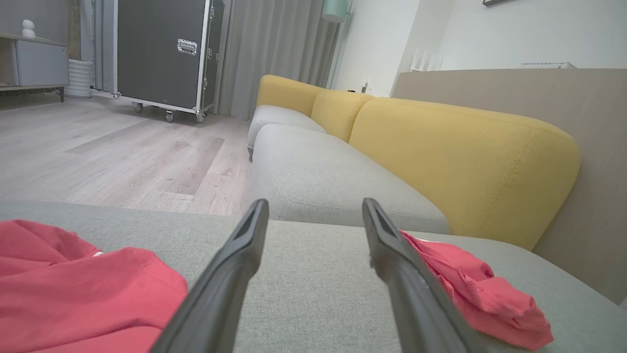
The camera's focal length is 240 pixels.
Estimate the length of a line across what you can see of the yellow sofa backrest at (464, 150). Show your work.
Actual size ≈ 41.2 cm
Edges: (449, 224), (473, 108)
Size in the image = sqrt((473 - 449)^2 + (224 - 108)^2) = 118 px
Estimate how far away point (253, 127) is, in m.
1.664
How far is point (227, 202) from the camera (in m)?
1.129
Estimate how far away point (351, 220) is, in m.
0.605
